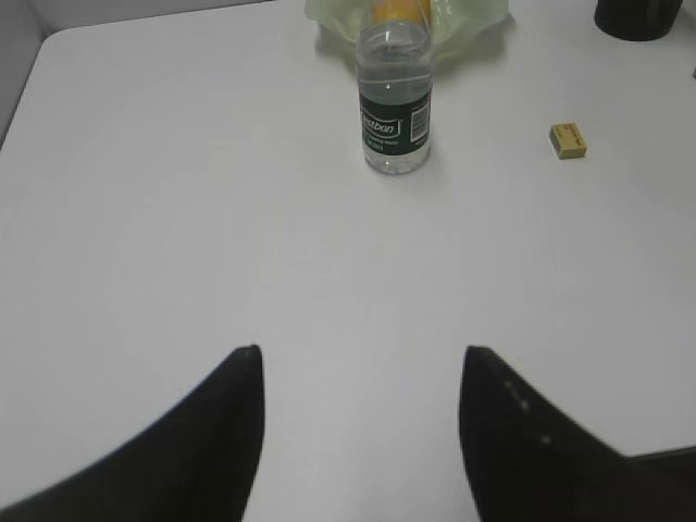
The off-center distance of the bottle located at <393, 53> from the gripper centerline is 2.7 cm right.
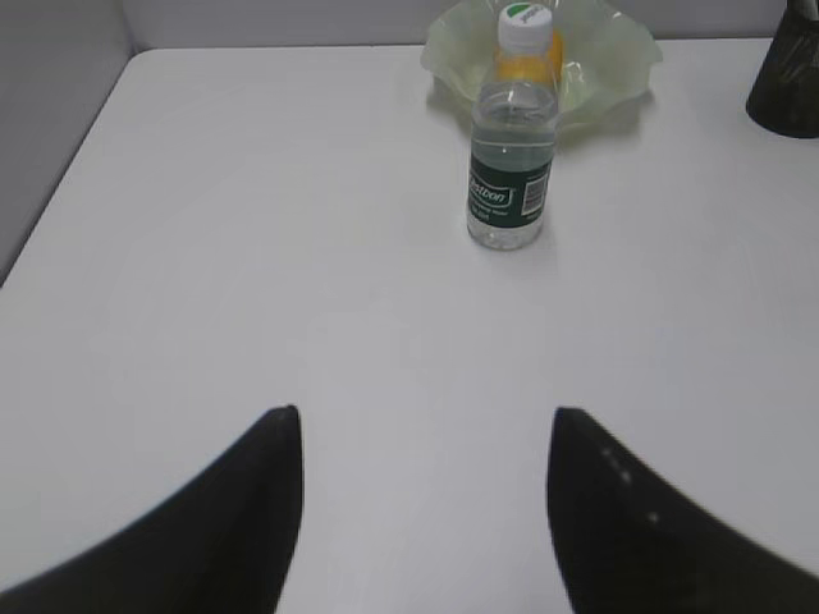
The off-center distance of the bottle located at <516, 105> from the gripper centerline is 6.3 cm right.
